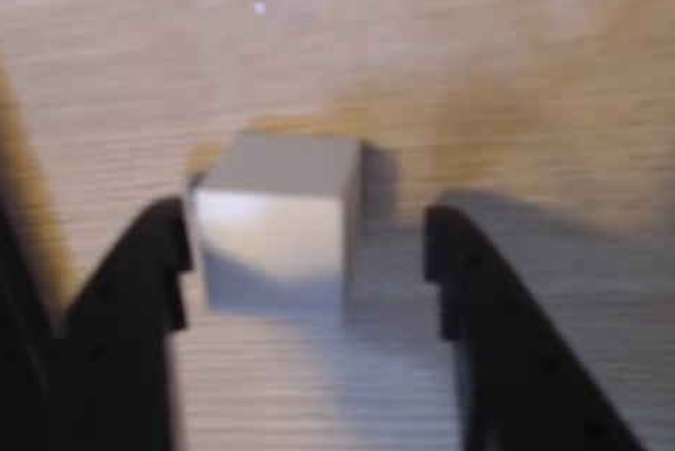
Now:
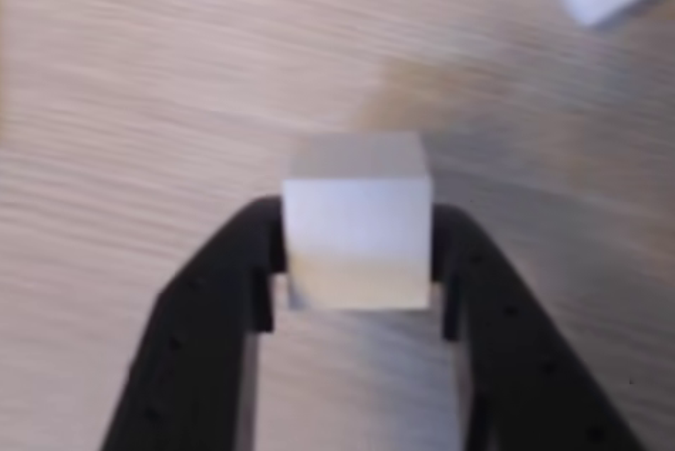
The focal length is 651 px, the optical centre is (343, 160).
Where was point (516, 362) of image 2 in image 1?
on the gripper
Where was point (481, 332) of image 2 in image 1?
on the gripper
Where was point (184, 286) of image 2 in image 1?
on the gripper
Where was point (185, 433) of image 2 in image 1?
on the gripper
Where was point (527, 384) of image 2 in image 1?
on the gripper
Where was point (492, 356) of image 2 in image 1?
on the gripper
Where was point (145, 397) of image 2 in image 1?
on the gripper
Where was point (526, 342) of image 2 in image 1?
on the gripper
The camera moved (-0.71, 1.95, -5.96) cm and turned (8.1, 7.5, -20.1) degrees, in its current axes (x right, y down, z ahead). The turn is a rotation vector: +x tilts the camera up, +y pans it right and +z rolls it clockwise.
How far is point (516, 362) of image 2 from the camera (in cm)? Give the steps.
Match in image 1: it moves with the camera, so can't triangulate
Depth by eye: about 8.6 cm
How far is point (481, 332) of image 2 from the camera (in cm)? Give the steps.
Match in image 1: it moves with the camera, so can't triangulate
Depth by eye: about 9.2 cm
